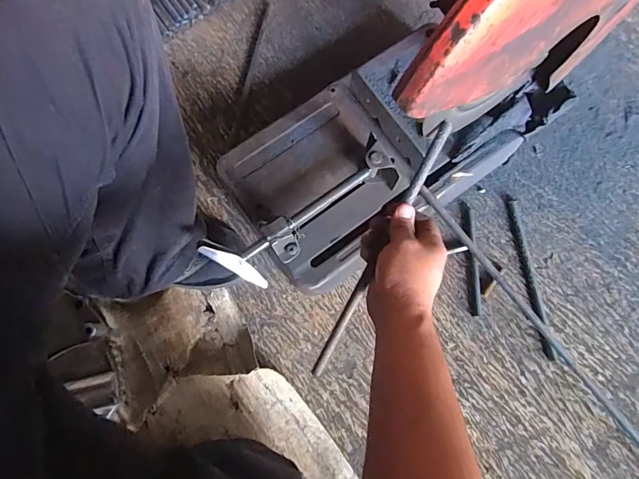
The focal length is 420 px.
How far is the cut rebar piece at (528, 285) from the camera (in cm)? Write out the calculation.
Endpoints: (506, 194), (553, 360)
Real span ≈ 27.7 cm
Span in the image = sqrt((553 - 506)^2 + (360 - 194)^2) = 173 px
Distance = focal length * real span / span in the image = 420 * 27.7 / 173 = 67.2 cm
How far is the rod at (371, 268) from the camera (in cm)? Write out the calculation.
Endpoints: (448, 121), (315, 375)
Real span ≈ 29.8 cm
Span in the image = sqrt((448 - 315)^2 + (375 - 121)^2) = 287 px
Distance = focal length * real span / span in the image = 420 * 29.8 / 287 = 43.6 cm
